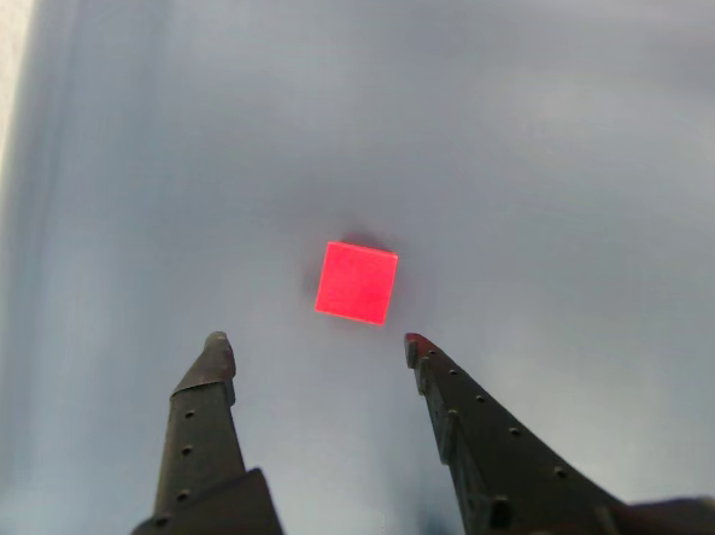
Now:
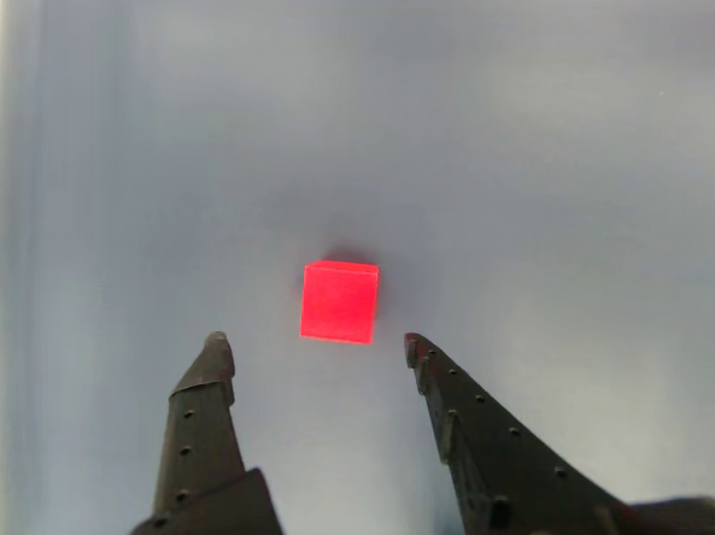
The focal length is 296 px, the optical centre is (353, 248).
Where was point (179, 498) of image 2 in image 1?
on the gripper
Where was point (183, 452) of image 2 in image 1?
on the gripper
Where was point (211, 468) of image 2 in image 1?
on the gripper
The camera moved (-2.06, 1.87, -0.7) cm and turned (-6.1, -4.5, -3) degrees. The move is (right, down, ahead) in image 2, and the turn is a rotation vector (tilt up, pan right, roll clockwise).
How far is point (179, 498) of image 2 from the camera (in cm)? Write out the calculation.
Match in image 1: it moves with the camera, so can't triangulate
Depth by eye ≈ 6.0 cm
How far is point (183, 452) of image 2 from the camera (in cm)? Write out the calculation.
Match in image 1: it moves with the camera, so can't triangulate
Depth by eye ≈ 7.0 cm
